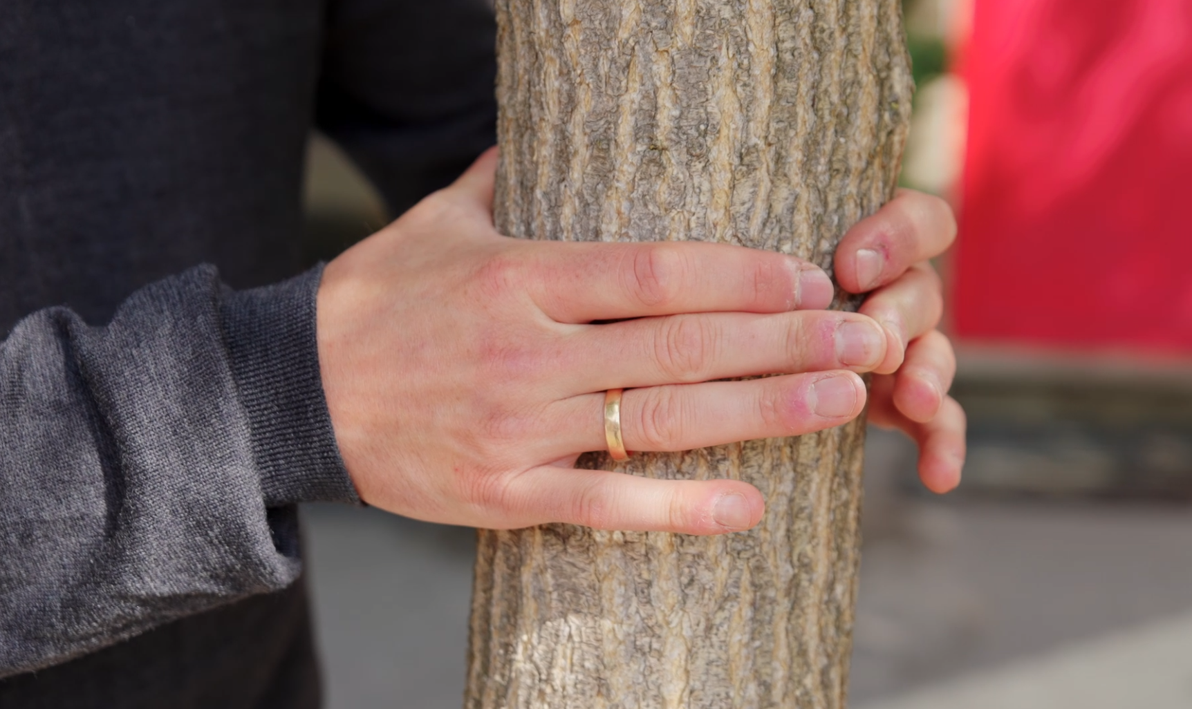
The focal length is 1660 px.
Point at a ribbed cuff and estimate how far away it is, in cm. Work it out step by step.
Location: (285, 391)
Edge pixels: (263, 289), (309, 501)
Size in the image = sqrt((309 - 263)^2 + (501 - 289)^2) = 217 px
Real size: about 6.9 cm
Depth = focal length * real size / size in the image = 1660 * 6.9 / 217 = 52.8 cm
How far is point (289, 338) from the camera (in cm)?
53.0
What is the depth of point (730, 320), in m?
0.517
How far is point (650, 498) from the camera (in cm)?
52.4
